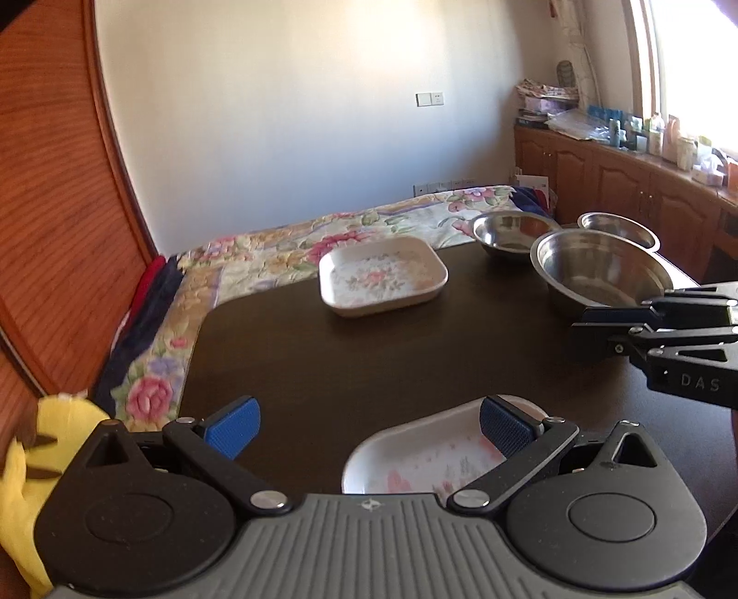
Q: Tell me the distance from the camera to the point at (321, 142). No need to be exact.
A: 1.7 metres.
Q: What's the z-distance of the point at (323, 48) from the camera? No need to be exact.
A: 1.4 metres.
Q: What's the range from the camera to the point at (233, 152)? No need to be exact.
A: 1.6 metres.
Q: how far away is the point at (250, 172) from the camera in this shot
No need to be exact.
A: 1.7 metres.
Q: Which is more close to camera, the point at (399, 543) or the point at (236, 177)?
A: The point at (399, 543).
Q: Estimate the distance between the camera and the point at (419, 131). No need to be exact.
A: 1.8 metres.
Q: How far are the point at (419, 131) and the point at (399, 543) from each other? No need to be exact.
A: 2.1 metres.
